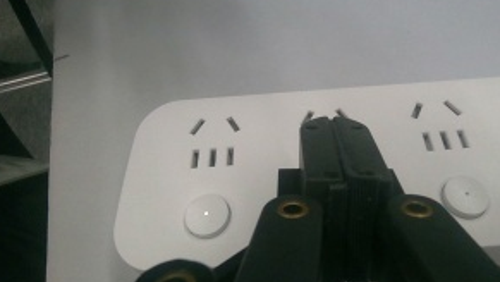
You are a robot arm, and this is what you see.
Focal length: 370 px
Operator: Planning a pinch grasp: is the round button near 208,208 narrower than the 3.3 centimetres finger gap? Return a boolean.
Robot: true
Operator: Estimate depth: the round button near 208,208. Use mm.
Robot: 122
